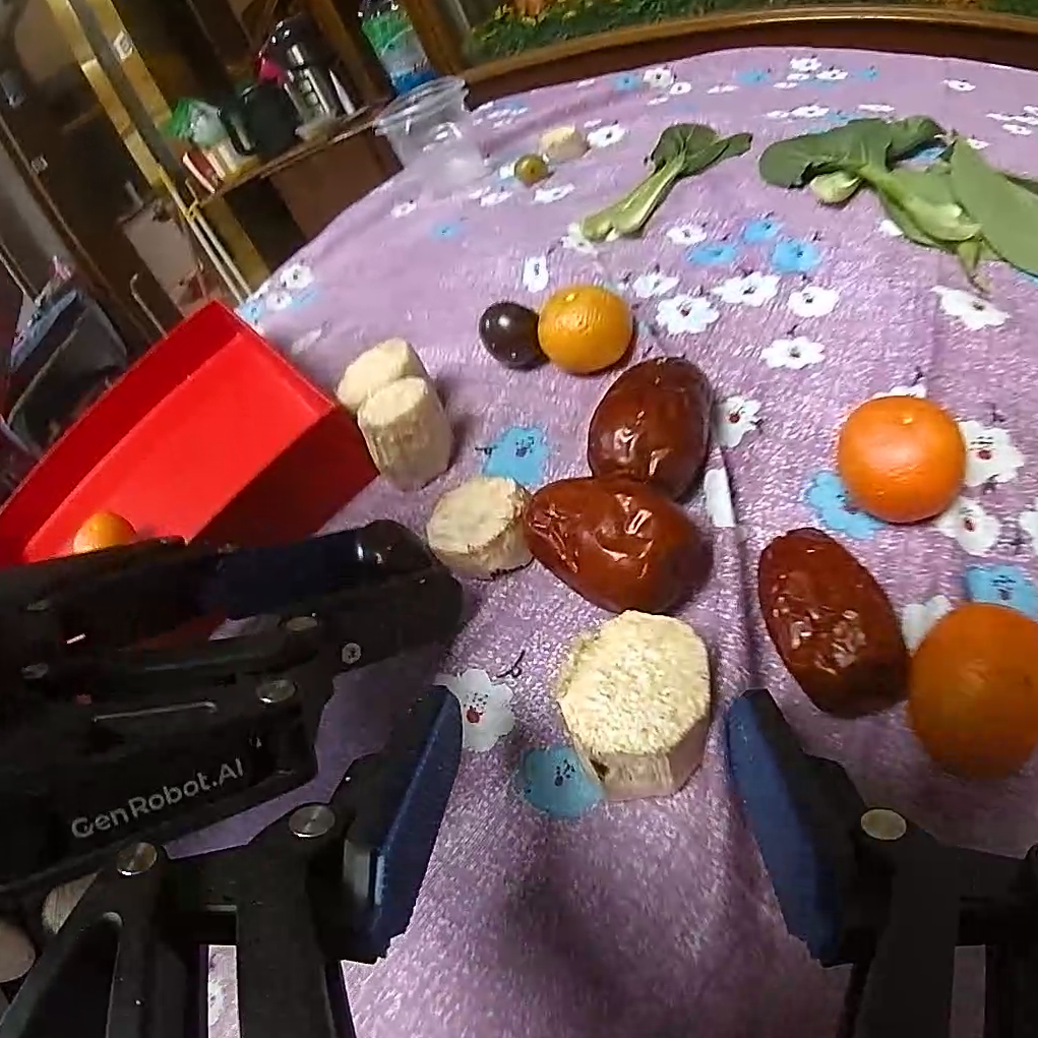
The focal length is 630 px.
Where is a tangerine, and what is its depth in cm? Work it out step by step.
Position in the image: (587, 329)
Endpoints: (538, 329), (633, 329)
Apparent size = 633 − 538 = 95 px
Physical size ≈ 3.3 cm
Distance from the camera = focal length × physical size / apparent size = 630 × 3.3 / 95 = 21.9 cm
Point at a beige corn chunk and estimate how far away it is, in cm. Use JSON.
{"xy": [631, 691], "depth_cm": 11.9}
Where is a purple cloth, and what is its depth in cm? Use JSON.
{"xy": [598, 981], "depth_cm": 10.3}
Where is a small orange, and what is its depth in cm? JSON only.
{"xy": [982, 700], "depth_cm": 9.3}
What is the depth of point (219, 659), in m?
0.101
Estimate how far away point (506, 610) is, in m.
0.168
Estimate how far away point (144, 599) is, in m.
0.137
